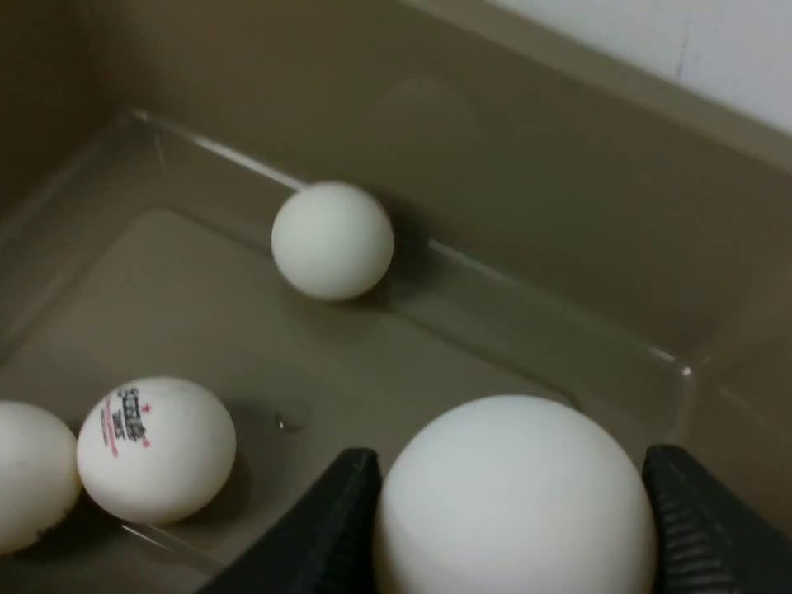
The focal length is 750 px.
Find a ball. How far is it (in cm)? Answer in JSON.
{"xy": [514, 510], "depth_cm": 9.3}
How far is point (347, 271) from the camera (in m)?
0.239
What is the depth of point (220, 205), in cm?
27.3
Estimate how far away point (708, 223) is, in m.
0.229
